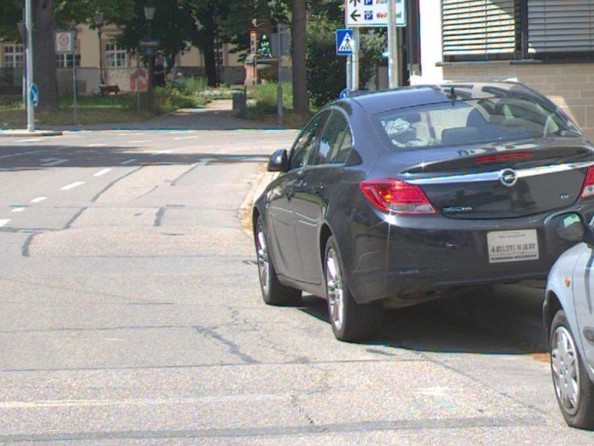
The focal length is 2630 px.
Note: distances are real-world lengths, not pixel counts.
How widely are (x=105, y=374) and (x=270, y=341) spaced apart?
2.05 m

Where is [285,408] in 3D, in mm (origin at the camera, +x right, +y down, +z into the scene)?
(-54, 897, 12879)

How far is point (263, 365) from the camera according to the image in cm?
1490

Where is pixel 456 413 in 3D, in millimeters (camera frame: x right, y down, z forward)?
(762, 900, 12550)

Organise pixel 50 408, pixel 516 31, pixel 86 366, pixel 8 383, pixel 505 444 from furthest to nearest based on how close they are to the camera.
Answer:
pixel 516 31 → pixel 86 366 → pixel 8 383 → pixel 50 408 → pixel 505 444

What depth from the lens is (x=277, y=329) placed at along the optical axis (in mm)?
17009

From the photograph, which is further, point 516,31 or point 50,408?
point 516,31

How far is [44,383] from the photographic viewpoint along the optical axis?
45.8 ft

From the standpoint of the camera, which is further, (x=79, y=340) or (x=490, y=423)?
(x=79, y=340)

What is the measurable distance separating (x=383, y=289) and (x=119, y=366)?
155cm

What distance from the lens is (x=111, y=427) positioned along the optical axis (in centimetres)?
1215

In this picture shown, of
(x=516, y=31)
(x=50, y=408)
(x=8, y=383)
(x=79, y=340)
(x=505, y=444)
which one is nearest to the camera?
(x=505, y=444)

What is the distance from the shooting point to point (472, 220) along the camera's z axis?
1502cm

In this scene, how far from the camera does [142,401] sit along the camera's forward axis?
43.5ft

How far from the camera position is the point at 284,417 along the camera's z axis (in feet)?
41.1

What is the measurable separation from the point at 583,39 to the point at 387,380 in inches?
719

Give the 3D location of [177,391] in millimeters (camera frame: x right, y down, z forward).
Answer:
(-617, 859, 13629)

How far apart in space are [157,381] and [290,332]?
2.95m

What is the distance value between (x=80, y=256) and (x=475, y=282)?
1020cm

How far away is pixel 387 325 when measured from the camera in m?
15.6

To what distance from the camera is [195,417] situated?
12525 mm

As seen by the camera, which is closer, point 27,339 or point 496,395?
point 496,395

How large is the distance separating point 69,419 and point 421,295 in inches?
125
